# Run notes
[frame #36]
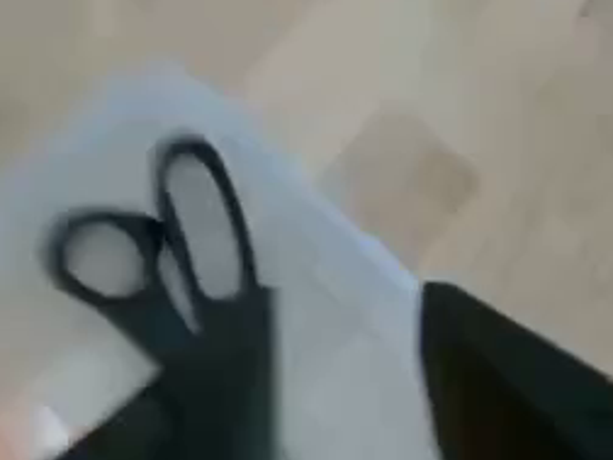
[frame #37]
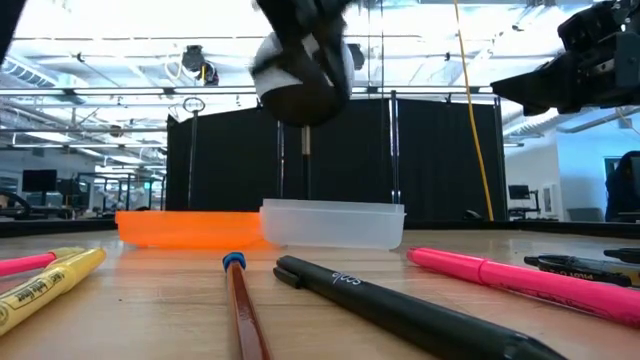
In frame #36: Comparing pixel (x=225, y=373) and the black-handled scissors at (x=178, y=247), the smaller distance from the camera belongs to pixel (x=225, y=373).
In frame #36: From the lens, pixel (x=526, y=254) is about 32 centimetres away.
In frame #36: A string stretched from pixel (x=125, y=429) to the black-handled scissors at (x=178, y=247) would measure 22 centimetres.
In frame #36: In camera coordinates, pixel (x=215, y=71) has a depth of 32 centimetres.
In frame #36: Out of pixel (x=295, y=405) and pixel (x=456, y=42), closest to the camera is pixel (x=295, y=405).
